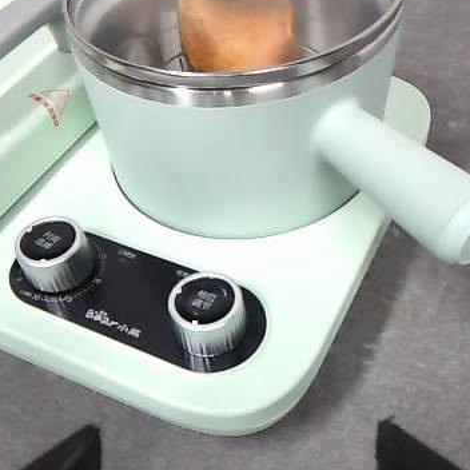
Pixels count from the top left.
lens-to-potato at column 237, row 26 distance (cm):
27.8
